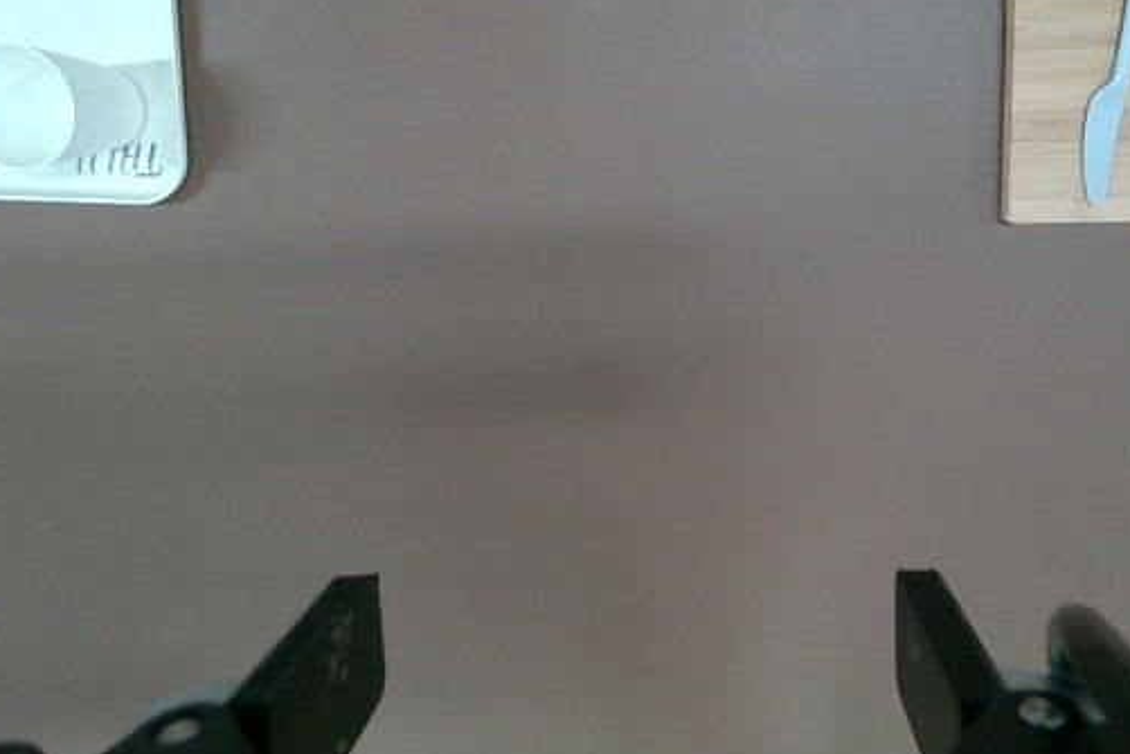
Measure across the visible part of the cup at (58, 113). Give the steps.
Physical span ≈ 6.4 cm
Endpoints: (58, 55), (58, 160)
Span in pixels = 160 − 55 = 105 px
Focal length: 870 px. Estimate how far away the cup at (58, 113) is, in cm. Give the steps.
Distance from the camera = focal length × physical span ÷ span in pixels = 870 × 6.4 ÷ 105 = 53.0 cm
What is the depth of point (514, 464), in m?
0.638
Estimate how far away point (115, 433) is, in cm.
64.5
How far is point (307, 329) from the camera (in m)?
0.627
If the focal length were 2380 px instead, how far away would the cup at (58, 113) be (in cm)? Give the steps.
Distance from the camera = focal length × physical span ÷ span in pixels = 2380 × 6.4 ÷ 105 = 145.1 cm
